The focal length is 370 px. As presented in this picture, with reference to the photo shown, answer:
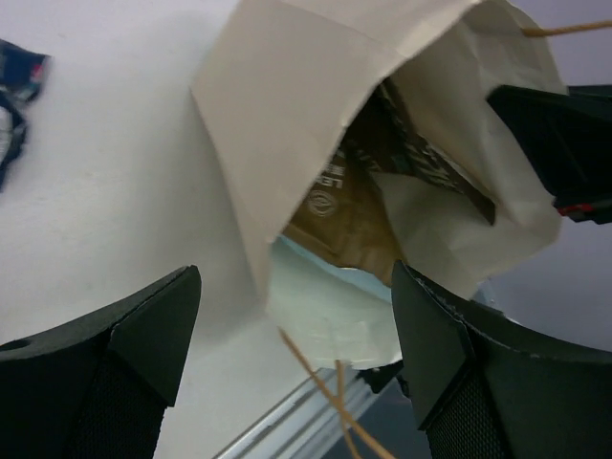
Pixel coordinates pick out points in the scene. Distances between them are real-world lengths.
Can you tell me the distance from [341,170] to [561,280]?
0.571 m

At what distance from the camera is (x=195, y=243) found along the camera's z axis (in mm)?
402

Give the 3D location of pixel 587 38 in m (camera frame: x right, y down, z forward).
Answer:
(0.405, -0.285, 0.543)

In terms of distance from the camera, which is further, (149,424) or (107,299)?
(107,299)

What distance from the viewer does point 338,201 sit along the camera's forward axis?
337 millimetres

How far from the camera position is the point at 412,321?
5.09 inches

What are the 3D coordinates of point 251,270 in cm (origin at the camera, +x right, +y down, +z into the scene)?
(-7.1, 4.4, 43.6)

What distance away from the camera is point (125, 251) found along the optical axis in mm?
358

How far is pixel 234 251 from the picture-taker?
428 millimetres

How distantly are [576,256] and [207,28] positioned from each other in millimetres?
694

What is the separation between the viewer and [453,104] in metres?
0.278

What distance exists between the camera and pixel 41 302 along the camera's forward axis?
0.313m

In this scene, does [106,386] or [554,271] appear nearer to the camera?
[106,386]

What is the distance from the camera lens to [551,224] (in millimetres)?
290

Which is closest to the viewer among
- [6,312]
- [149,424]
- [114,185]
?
[149,424]

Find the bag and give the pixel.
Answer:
(287,125)

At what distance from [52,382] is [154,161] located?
0.355 meters

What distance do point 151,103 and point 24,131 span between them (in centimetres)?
12.7
